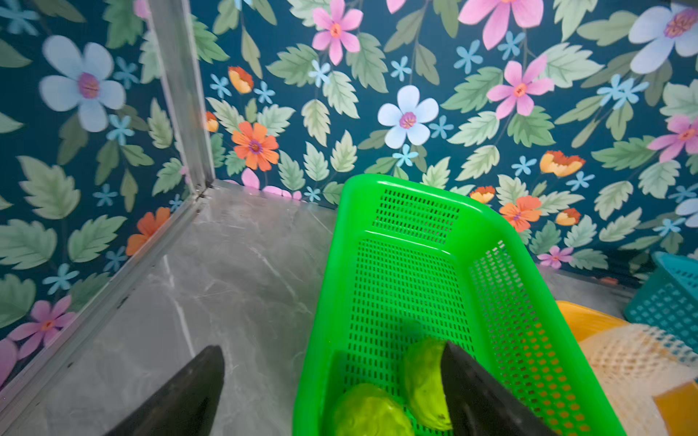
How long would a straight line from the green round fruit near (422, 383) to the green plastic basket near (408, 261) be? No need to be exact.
My estimate is 201 millimetres.

